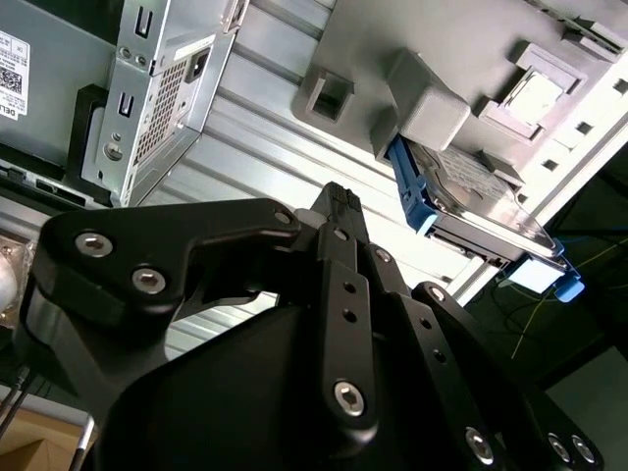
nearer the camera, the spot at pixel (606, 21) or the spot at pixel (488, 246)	The spot at pixel (488, 246)
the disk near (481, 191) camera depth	27 cm
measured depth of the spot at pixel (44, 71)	19 cm
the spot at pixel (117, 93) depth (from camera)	18 cm
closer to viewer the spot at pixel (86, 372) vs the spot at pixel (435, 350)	The spot at pixel (86, 372)
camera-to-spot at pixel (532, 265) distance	23 cm
